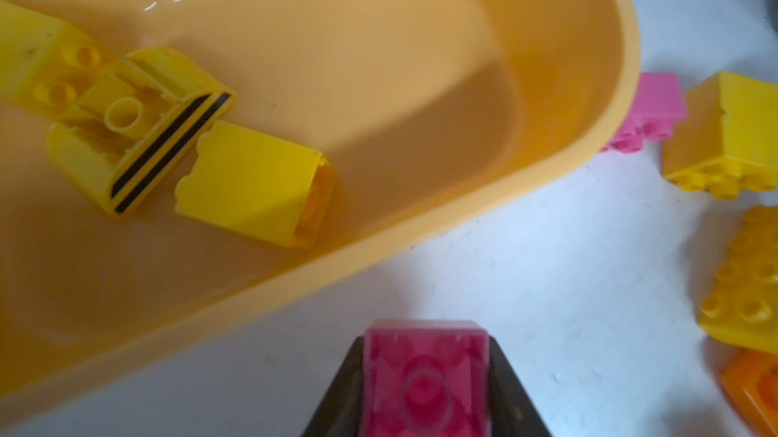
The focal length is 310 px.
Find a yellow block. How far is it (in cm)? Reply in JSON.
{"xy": [731, 148], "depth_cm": 12.4}
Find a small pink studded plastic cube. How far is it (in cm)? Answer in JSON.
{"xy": [426, 360], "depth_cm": 7.6}
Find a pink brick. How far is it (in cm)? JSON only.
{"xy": [657, 110], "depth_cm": 12.6}
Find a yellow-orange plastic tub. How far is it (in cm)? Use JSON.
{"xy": [420, 38], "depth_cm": 16.0}
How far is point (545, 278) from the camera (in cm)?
13.7
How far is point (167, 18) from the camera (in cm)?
15.2
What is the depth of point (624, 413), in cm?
12.5
